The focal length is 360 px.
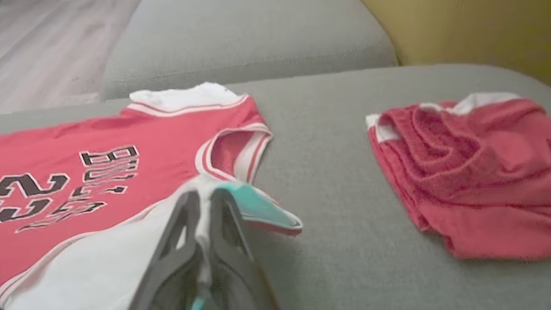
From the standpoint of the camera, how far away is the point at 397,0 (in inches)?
29.06

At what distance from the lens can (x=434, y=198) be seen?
0.30 metres

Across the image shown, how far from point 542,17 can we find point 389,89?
0.997 feet

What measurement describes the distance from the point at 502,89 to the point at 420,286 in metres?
0.32

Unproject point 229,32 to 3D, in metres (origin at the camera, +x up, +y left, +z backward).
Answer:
(0.229, 0.087, -0.682)

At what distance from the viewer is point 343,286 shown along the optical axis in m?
0.26

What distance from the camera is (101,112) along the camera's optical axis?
0.46 metres

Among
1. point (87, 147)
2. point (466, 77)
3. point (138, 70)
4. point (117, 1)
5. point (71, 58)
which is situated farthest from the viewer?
point (117, 1)

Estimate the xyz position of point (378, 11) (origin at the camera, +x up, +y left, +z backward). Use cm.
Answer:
(29.9, -20.9, -82.3)

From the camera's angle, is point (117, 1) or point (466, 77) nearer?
point (466, 77)

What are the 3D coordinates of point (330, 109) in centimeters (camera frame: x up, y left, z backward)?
(5.1, -6.0, -43.0)

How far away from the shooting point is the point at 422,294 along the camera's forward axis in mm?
258

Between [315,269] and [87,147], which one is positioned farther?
[87,147]

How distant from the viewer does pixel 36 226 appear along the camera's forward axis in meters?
0.25

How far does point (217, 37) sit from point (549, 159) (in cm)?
52.9

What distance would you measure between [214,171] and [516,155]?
0.23 m

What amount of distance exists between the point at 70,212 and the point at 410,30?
63.6 centimetres

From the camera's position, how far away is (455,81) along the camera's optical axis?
1.607 feet

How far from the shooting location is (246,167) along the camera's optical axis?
1.124ft

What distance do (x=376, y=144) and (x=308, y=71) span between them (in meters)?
0.32

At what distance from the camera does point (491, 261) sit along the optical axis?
0.910 feet

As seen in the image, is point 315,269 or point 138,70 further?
point 138,70

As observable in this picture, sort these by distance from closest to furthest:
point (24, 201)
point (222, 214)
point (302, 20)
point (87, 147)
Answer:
point (222, 214) < point (24, 201) < point (87, 147) < point (302, 20)
